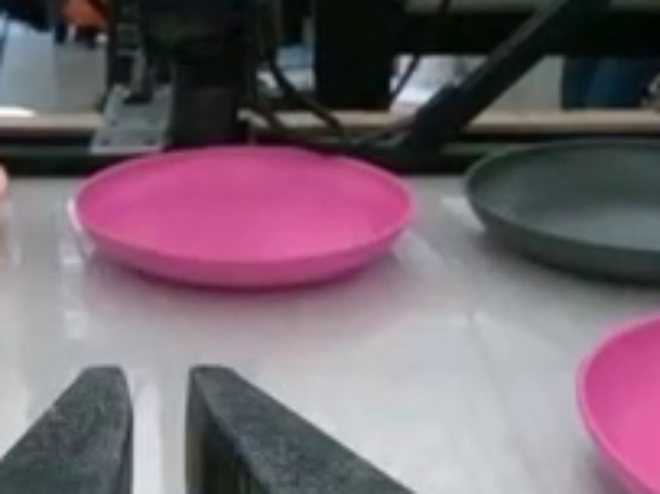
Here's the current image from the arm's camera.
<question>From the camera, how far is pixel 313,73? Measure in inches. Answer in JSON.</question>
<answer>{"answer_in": 40.9}</answer>
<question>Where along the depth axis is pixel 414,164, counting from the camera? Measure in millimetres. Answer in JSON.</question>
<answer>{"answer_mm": 751}</answer>
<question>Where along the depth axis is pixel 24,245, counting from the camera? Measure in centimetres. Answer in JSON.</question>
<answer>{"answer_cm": 60.3}</answer>
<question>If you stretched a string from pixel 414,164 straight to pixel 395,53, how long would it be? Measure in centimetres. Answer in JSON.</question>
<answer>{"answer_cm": 32.4}</answer>
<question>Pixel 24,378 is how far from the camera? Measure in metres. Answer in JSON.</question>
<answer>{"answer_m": 0.464}</answer>
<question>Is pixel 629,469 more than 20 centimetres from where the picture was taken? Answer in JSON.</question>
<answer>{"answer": true}</answer>
